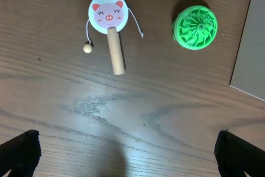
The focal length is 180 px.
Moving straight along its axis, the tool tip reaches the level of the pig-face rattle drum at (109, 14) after 17 cm.
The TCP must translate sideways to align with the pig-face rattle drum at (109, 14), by 2 cm to the left.
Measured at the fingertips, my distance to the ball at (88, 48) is 16 cm.
